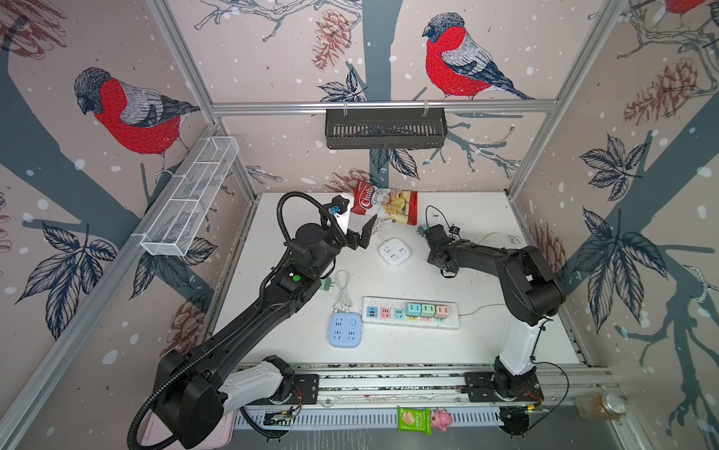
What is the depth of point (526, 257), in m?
0.568
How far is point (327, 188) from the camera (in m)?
1.269
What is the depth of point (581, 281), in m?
0.855
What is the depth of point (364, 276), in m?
0.966
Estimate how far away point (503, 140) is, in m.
1.072
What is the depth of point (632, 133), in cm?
66.3
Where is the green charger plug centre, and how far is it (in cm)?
(427, 311), 81.8 cm
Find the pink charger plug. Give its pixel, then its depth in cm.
(442, 311), 81.8 cm
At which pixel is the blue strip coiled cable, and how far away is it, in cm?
(345, 301), 90.3 cm
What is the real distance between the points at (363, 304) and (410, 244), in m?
0.307
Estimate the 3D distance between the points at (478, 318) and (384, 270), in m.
0.345
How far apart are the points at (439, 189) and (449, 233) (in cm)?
39.9
